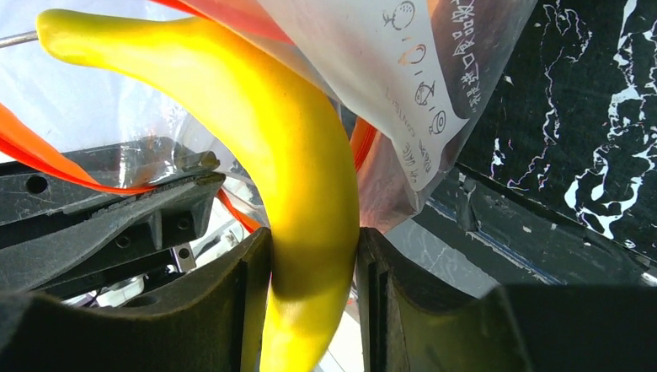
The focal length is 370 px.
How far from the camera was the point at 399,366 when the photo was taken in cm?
6.3

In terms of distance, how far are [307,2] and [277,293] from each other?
0.092 m

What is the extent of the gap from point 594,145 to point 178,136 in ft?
0.816

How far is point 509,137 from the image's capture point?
287 millimetres

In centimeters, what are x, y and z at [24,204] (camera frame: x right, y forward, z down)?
(-12.9, 15.5, 0.8)

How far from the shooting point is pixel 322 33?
0.093 meters

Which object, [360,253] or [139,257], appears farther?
[139,257]

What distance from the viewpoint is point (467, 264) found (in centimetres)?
42.8

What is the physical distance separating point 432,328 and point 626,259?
0.293 m

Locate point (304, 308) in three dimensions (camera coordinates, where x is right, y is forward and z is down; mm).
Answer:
(-8, 126, 42)

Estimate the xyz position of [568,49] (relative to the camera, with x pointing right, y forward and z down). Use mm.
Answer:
(146, 218, -83)

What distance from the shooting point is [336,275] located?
124 mm

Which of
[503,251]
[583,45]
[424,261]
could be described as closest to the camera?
[583,45]

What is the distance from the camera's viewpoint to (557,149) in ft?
0.844

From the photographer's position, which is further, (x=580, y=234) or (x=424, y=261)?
(x=424, y=261)

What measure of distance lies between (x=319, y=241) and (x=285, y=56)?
0.057 meters

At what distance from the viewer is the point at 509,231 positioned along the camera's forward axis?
13.48 inches

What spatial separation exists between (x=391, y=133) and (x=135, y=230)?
139mm

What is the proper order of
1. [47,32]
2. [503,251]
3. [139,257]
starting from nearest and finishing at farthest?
[47,32] → [139,257] → [503,251]

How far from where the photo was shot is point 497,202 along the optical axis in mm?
335

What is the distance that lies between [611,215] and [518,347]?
0.283 m

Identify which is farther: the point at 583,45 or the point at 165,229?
the point at 583,45

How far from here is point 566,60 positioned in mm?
222
